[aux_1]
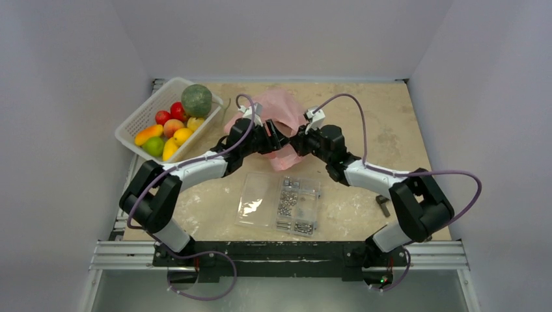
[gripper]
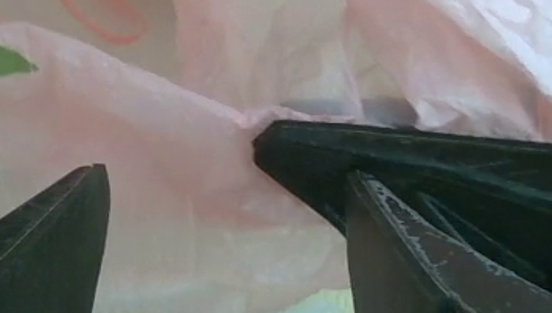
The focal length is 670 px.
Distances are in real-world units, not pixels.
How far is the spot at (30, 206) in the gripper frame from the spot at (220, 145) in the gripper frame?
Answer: roughly 6.1cm
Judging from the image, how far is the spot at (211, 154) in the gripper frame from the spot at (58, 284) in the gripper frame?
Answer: roughly 6.7cm
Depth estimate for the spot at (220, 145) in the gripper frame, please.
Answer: roughly 17.0cm
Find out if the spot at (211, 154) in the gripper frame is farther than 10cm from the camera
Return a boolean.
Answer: true
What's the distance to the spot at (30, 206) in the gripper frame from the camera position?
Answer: roughly 11.7cm
